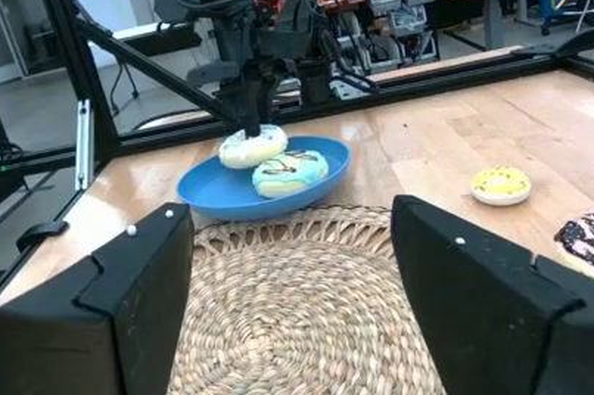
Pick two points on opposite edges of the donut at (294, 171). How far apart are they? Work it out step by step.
True size: about 8.0 cm
Edge pixels: (256, 187), (325, 157)
Size in the image = sqrt((325 - 256)^2 + (187 - 157)^2) = 75 px
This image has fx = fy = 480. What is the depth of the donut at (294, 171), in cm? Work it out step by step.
Distance from the camera = focal length * true size / size in the image = 480 * 8.0 / 75 = 51.2 cm
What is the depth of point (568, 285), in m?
0.065
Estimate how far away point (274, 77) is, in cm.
59.1
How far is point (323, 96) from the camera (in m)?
0.750
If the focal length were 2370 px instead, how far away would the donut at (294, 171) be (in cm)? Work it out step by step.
Distance from the camera = focal length * true size / size in the image = 2370 * 8.0 / 75 = 252.8 cm
